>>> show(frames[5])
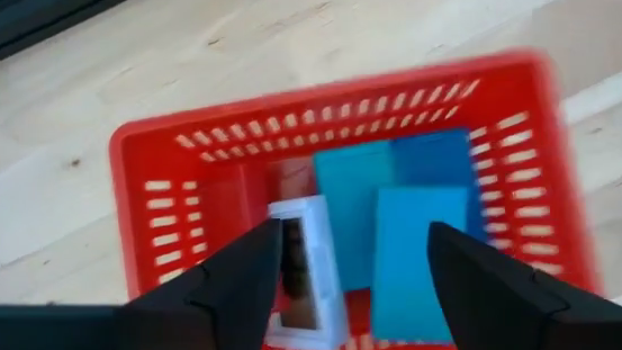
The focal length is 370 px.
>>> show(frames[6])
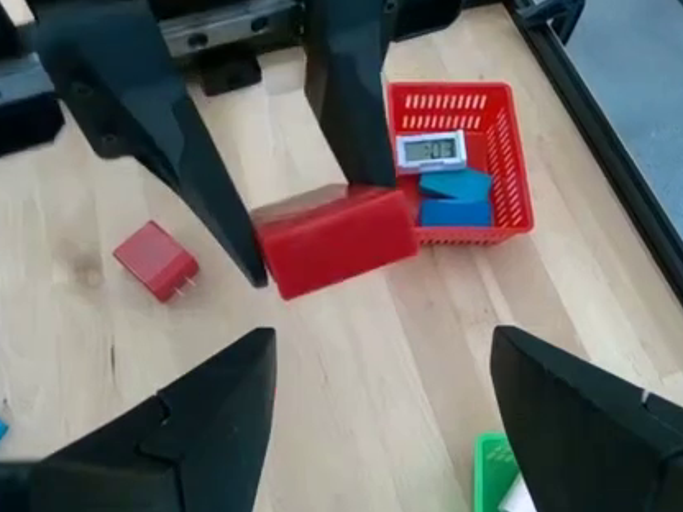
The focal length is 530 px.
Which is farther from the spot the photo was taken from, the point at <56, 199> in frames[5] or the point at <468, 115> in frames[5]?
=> point at <56, 199> in frames[5]
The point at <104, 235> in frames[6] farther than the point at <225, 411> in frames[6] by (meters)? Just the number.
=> 0.42
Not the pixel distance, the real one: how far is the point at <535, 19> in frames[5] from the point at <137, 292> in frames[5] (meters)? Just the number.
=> 0.22
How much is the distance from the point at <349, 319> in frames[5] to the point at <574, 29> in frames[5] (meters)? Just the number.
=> 0.18
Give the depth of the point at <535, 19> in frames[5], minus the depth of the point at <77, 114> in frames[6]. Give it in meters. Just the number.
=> 0.03
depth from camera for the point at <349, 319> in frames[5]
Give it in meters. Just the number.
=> 0.17
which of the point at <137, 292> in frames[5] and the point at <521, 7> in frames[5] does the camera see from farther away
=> point at <521, 7> in frames[5]
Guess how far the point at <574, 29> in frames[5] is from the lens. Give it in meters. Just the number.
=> 0.18
